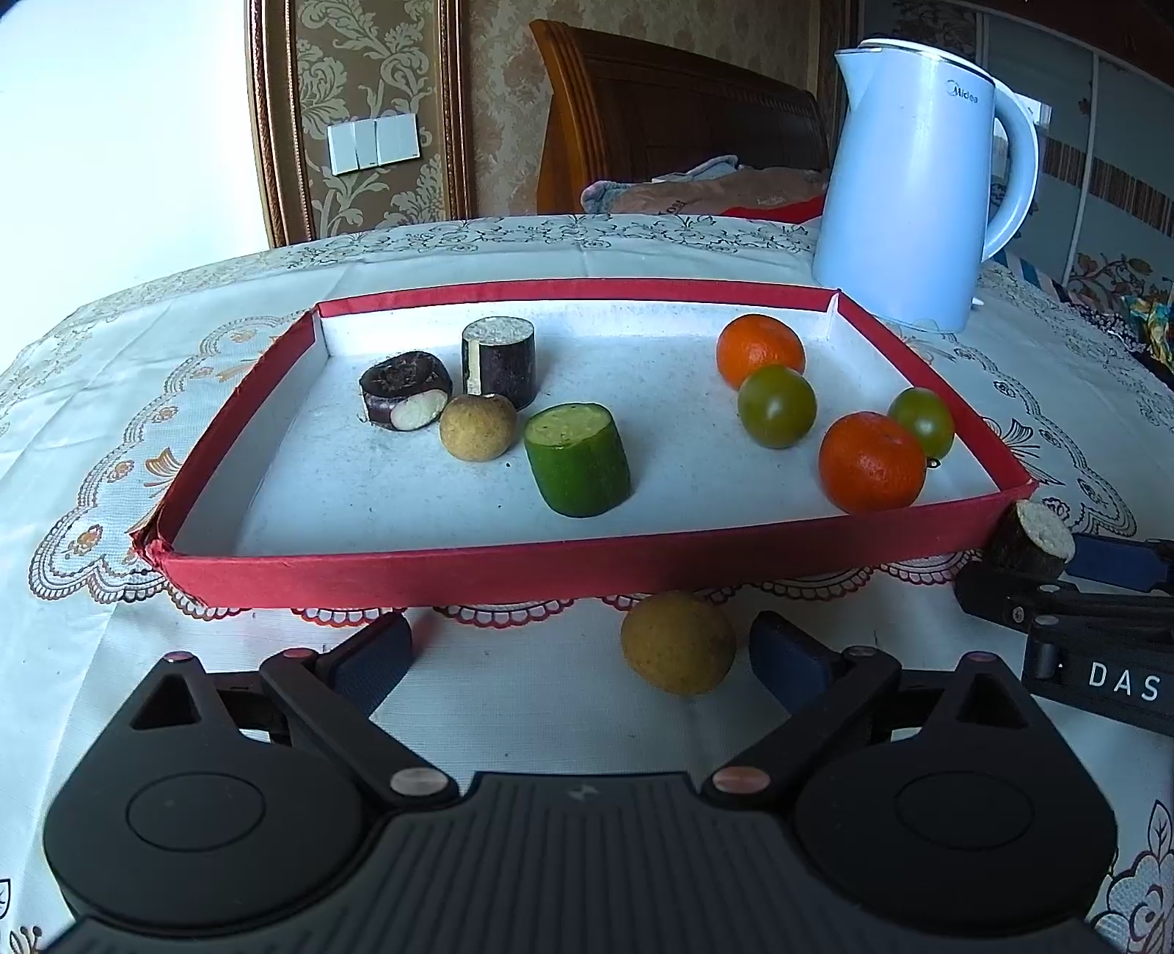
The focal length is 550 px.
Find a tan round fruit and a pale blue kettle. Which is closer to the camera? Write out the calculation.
Tan round fruit: at (478, 426), depth ≈ 20.3 cm
Pale blue kettle: at (910, 183), depth ≈ 31.0 cm
Depths: 20.3 < 31.0
Closer to the camera: tan round fruit
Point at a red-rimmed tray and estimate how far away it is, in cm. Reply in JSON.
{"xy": [514, 566], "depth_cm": 14.9}
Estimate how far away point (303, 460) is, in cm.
22.0
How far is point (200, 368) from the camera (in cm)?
30.1
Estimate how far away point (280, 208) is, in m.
0.70
